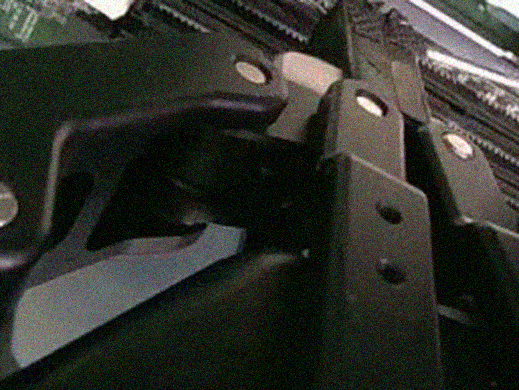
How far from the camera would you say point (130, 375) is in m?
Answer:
0.069 m
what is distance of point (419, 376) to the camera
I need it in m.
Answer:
0.072 m
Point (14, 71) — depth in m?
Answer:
0.088 m
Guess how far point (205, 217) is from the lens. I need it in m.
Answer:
0.110 m
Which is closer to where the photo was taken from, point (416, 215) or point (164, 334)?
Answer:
point (164, 334)
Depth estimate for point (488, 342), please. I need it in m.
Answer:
0.091 m
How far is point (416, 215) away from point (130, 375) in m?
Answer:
0.041 m
